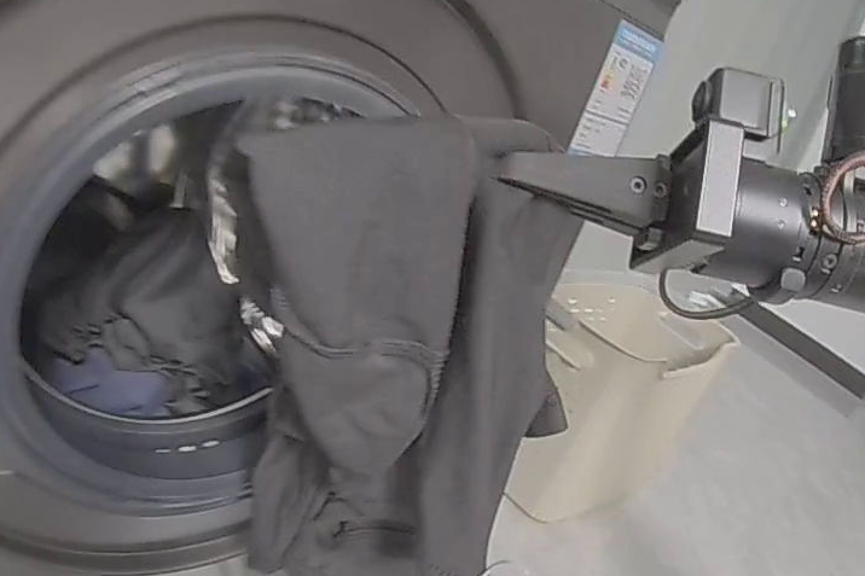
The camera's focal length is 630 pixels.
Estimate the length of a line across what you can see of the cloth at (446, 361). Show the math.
Real span ≈ 12.2 cm
Edge pixels: (276, 365), (544, 360)
Span in the image = √((544 - 276)² + (365 - 360)²) = 268 px
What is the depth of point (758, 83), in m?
0.24
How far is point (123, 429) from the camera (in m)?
0.45
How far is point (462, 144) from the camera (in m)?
0.25
